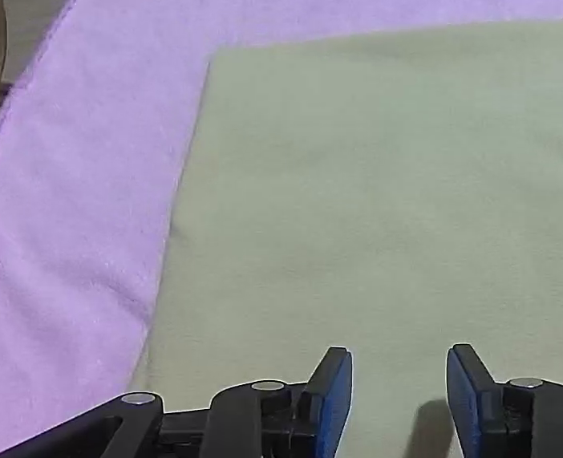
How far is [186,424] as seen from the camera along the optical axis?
9.5 centimetres

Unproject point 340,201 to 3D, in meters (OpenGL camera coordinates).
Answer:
(0.023, 0.011, -0.232)

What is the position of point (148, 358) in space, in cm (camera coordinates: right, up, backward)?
(-4.8, -4.5, -20.7)

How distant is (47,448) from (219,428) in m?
0.027

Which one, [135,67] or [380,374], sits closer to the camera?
[380,374]

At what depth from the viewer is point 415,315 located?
19.4 cm

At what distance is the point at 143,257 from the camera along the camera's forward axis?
248mm

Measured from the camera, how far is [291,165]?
0.251 metres

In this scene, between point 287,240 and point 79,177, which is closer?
point 287,240

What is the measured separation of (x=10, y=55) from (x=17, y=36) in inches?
3.89

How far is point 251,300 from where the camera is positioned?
0.211 metres

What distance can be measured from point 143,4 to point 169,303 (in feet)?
0.901

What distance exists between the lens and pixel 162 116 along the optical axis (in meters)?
0.310

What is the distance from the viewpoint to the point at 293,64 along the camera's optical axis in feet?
1.001

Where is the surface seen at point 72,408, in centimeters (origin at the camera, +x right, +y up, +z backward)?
(-8.0, -6.6, -20.8)

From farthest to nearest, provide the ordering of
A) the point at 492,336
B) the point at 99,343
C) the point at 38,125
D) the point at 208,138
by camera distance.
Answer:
the point at 38,125 → the point at 208,138 → the point at 99,343 → the point at 492,336

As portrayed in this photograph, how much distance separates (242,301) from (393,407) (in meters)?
0.066

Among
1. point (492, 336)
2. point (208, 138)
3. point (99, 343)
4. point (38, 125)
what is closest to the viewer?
point (492, 336)

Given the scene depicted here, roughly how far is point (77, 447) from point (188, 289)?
5.36 inches

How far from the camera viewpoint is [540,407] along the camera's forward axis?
8.8 centimetres

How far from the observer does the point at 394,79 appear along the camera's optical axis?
0.926 feet

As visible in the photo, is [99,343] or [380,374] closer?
[380,374]

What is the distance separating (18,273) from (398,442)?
0.186 m
